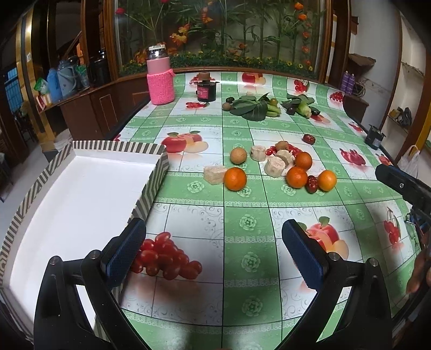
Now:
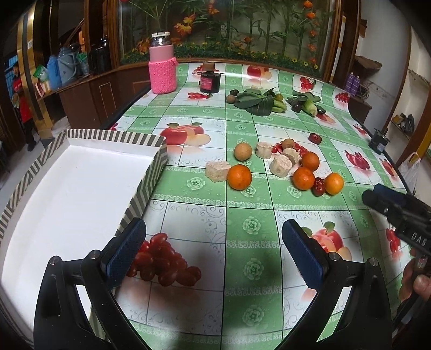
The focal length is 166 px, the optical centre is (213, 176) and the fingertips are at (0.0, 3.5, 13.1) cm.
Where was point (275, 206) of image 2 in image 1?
[270, 204]
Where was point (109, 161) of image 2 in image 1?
[115, 169]
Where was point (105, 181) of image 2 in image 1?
[112, 187]
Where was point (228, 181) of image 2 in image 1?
[225, 183]
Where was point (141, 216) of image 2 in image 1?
[146, 217]
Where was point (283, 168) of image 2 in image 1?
[276, 169]
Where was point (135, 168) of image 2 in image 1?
[138, 175]
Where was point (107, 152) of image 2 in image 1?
[112, 161]
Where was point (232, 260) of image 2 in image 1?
[230, 254]
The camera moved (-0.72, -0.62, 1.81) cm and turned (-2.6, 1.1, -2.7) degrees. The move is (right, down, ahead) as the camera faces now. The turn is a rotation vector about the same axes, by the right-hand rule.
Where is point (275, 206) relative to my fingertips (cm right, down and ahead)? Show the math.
In image 1: (270, 204)
Lens distortion: too large to triangulate
Depth by eye ≈ 19.4 cm
Right of the camera ≈ 7.7 cm
Down from the camera ≈ 3.8 cm
Offset = (right, down, depth) - fingertips = (7.7, 3.8, 19.4) - (0.0, 3.5, 13.1) = (7.7, 0.3, 6.3) cm
Between the fingers? no
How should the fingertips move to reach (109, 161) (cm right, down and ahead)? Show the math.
In image 1: (115, 169)
Lens distortion: too large to triangulate
Depth by eye ≈ 21.6 cm
Right of the camera ≈ -15.7 cm
Down from the camera ≈ -2.2 cm
Offset = (right, down, depth) - fingertips = (-15.7, -2.2, 21.6) - (0.0, 3.5, 13.1) = (-15.7, -5.7, 8.5) cm
Between the fingers? no
